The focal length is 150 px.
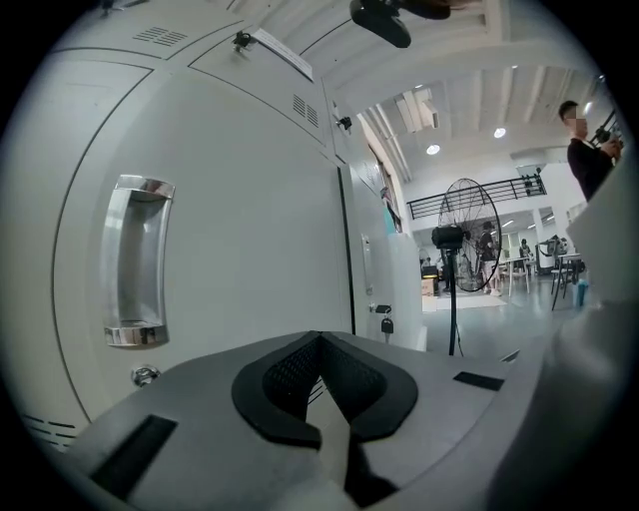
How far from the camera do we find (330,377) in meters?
0.085

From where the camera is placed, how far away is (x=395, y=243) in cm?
49.3

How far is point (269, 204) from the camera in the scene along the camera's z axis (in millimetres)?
149

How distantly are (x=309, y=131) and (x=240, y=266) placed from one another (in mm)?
260

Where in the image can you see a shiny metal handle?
[138,261]

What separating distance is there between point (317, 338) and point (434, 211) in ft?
18.440

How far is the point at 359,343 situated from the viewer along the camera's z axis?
8.6 cm

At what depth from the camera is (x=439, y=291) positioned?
11.101ft

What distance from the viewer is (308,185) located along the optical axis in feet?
0.657

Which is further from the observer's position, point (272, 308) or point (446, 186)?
point (446, 186)

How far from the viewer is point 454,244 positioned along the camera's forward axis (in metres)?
0.801

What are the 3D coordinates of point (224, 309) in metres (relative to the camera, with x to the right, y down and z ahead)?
(-0.075, 0.042, 0.102)

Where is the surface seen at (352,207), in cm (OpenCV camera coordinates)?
(5.9, -8.8, 25.9)

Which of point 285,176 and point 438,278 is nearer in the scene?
point 285,176

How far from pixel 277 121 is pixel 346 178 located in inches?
6.22

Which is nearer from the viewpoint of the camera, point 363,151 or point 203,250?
point 203,250

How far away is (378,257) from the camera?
0.355 m

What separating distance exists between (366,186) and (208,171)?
0.395m

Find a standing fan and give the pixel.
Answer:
(469, 225)
